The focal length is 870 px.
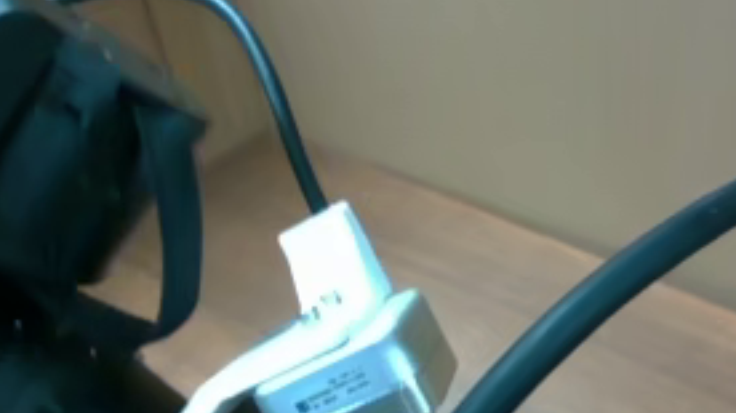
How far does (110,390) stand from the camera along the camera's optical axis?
234mm

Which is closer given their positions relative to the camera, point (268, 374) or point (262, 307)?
point (268, 374)

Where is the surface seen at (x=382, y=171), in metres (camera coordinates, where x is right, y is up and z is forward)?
(0.017, 0.038, 1.008)

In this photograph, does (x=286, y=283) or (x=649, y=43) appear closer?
(x=649, y=43)

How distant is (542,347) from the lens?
0.253 ft

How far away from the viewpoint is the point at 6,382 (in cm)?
22.5

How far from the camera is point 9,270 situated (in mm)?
232

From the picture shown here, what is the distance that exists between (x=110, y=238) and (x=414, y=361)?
94 mm

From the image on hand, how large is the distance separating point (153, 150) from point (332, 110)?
81.2 centimetres

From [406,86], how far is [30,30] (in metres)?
0.715

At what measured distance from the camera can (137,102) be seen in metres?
0.226

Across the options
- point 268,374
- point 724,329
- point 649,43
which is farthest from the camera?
point 724,329

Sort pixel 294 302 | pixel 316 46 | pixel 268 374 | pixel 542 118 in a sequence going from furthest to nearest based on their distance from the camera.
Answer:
pixel 316 46, pixel 294 302, pixel 542 118, pixel 268 374

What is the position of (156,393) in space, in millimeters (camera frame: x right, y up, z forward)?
(-61, -53, 243)

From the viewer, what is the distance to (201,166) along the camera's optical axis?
1.089 meters

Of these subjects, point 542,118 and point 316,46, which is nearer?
point 542,118

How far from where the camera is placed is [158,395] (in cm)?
24.3

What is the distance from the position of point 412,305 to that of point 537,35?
57.9cm

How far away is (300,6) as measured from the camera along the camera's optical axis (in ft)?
3.197

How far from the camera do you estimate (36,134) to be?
22.3cm

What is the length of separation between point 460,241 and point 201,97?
37.9 cm

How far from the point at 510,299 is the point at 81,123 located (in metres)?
0.621

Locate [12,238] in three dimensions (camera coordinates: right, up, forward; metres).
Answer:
(-0.093, -0.009, 0.225)
